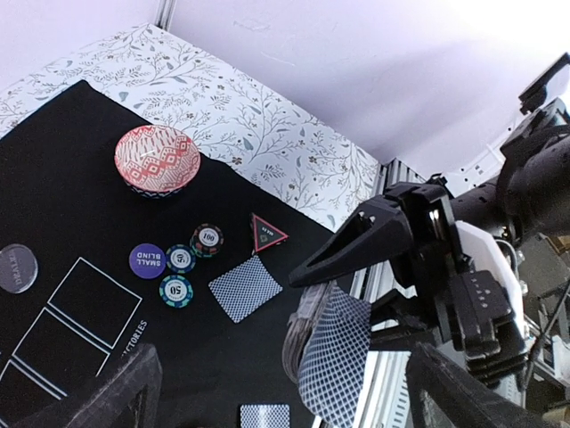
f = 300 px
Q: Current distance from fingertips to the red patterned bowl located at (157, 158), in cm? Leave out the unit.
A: 39.7
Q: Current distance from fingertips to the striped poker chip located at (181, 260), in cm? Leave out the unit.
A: 30.3
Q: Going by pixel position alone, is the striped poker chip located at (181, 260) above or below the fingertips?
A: above
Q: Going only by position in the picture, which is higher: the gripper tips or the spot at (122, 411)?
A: the gripper tips
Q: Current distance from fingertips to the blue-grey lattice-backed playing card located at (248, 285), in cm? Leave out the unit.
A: 30.5
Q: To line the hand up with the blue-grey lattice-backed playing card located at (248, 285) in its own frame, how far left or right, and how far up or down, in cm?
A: left by 4.7, down by 17.1
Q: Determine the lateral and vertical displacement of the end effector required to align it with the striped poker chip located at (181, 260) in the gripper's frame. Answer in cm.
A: left by 13.0, down by 12.9
